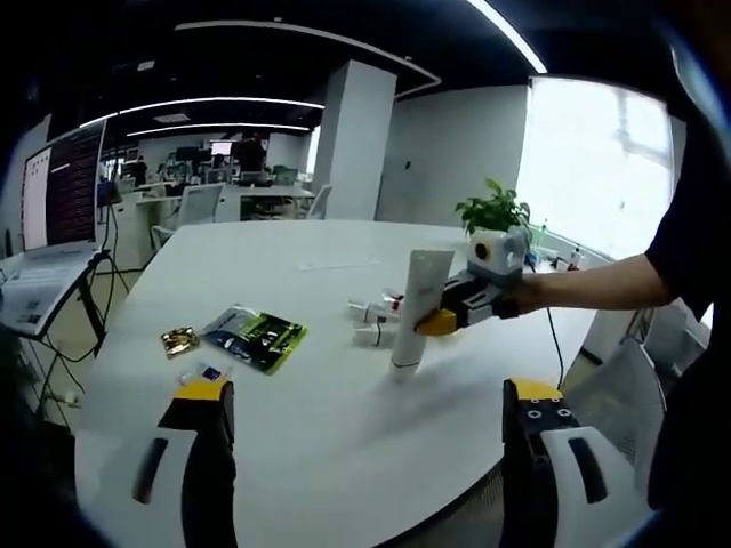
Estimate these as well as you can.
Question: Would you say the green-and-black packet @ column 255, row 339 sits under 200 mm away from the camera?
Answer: nope

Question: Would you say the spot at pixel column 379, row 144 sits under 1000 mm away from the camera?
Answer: nope

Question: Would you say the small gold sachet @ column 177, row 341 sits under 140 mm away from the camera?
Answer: nope

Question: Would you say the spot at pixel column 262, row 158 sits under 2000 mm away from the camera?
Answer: nope

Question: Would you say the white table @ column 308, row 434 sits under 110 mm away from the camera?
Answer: nope

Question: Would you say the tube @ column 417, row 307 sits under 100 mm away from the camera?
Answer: nope

